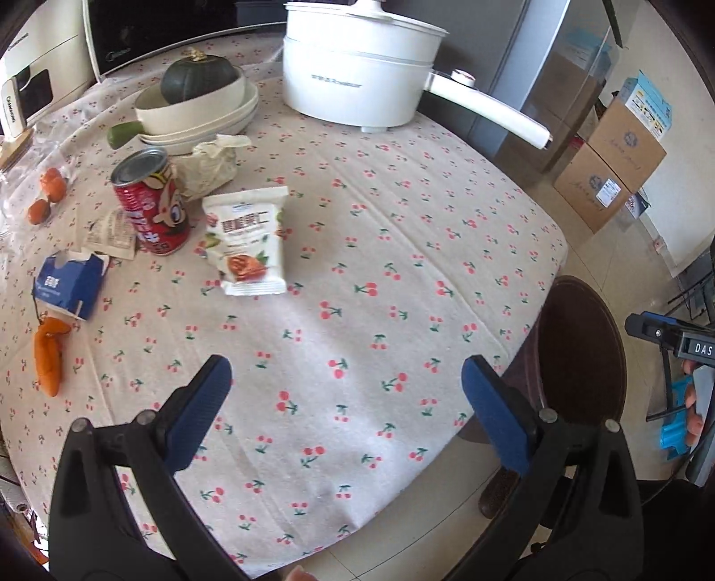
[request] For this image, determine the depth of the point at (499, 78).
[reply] 13.4 inches, roughly.
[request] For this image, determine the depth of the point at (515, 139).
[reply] 17.1 inches, roughly.
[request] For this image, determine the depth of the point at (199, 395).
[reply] 3.0 inches, roughly.
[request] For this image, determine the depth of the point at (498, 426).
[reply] 2.8 inches, roughly.
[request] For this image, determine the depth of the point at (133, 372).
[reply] 6.2 inches, roughly.
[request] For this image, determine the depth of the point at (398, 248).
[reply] 9.5 inches, roughly.
